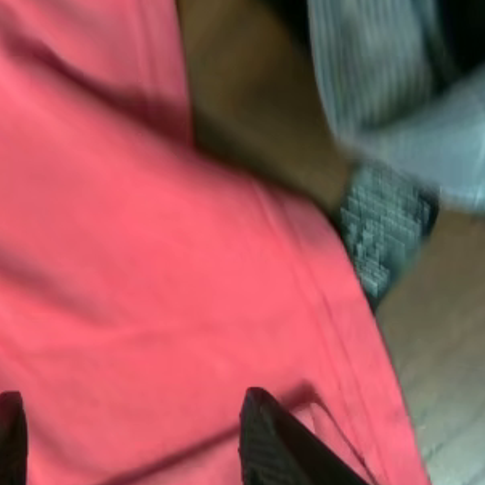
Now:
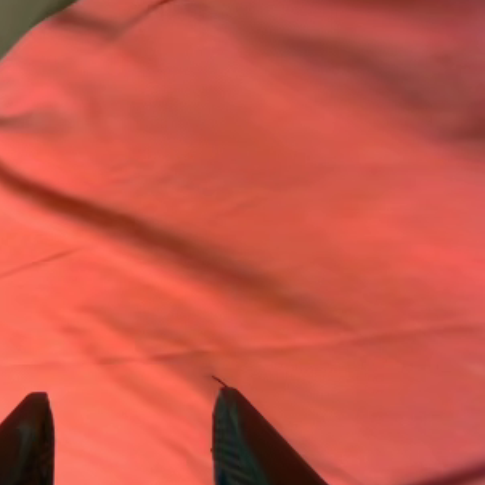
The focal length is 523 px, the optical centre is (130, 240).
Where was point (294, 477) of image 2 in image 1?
on the gripper
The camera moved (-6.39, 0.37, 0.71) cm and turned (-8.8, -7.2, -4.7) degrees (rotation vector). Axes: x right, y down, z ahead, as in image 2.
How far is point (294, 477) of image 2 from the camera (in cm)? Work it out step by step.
Match in image 1: it moves with the camera, so can't triangulate
Estimated depth: about 6.3 cm
